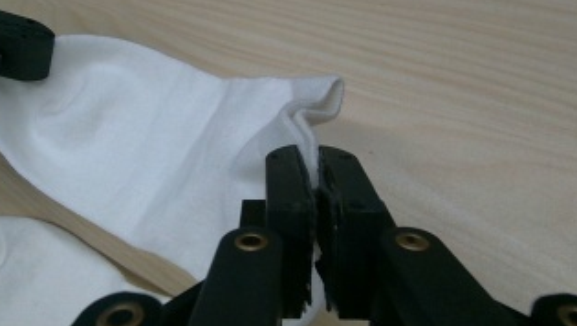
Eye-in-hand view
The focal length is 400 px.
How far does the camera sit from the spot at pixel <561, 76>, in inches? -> About 7.4 inches
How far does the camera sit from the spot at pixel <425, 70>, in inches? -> About 8.0 inches
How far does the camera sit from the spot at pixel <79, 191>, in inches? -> About 7.0 inches
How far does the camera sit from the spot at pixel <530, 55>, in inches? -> About 7.7 inches
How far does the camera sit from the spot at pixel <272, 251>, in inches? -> About 2.7 inches
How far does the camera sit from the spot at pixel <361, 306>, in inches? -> About 3.1 inches
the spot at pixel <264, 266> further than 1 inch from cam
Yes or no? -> Yes
